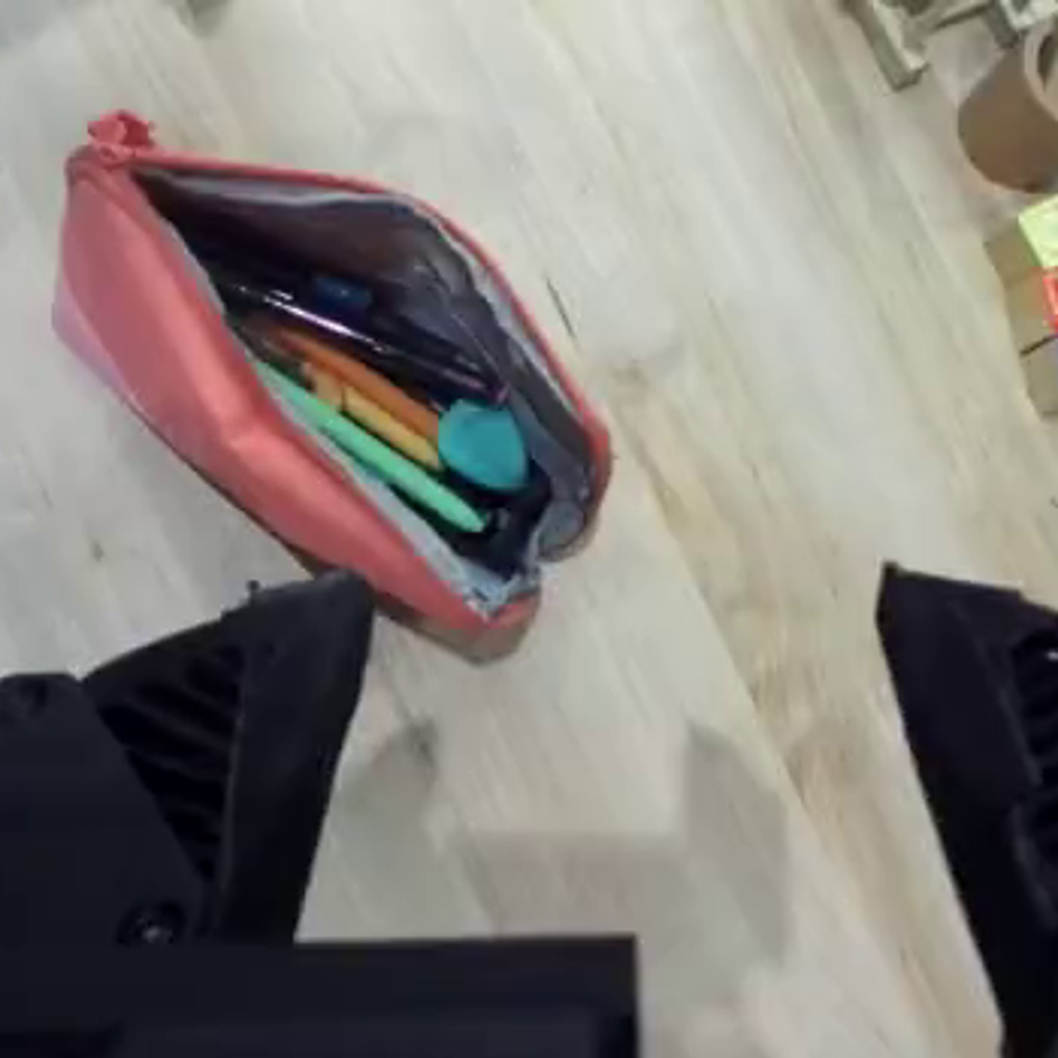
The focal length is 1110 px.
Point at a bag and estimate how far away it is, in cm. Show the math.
Position in the image: (219, 397)
Edge pixels: (67, 177), (588, 535)
Span in pixels = √((588 - 67)² + (535 - 177)²) = 632 px
Real span ≈ 21.8 cm
Depth = focal length × real span / span in pixels = 1110 × 21.8 / 632 = 38.3 cm
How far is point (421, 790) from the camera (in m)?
0.438
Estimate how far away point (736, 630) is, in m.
0.476
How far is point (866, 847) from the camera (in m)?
0.473
